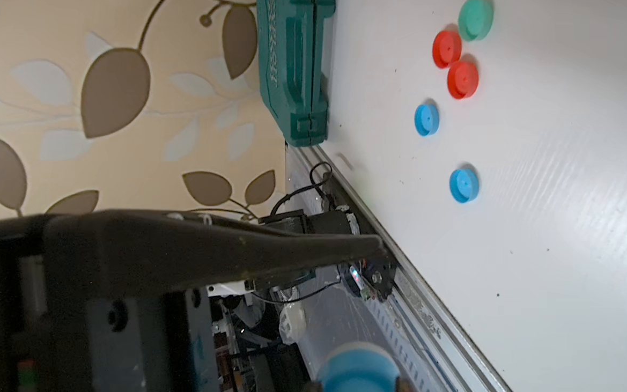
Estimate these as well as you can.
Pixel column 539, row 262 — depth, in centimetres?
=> Roughly 22.0 cm from the viewpoint.
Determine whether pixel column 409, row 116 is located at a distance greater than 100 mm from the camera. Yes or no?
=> Yes
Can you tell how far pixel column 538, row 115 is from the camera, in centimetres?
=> 20.3 cm or so.
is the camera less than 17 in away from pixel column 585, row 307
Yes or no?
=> Yes
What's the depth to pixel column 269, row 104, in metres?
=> 0.602 m, roughly.
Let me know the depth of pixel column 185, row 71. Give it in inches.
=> 24.4 in from the camera.
